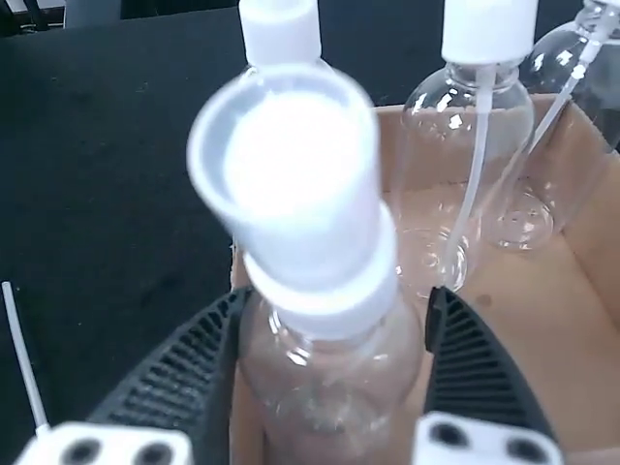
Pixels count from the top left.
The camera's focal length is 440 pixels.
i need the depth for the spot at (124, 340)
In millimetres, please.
192
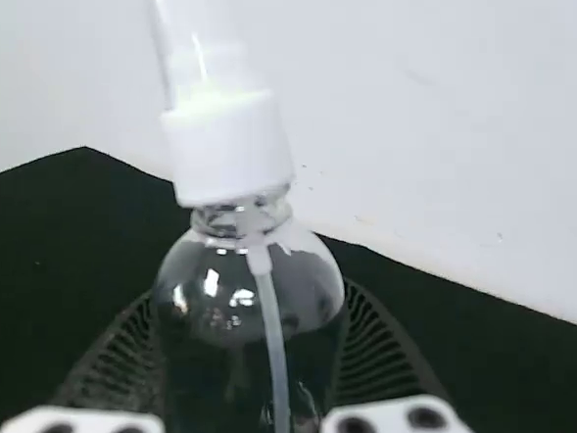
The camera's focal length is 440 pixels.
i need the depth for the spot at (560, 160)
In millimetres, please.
226
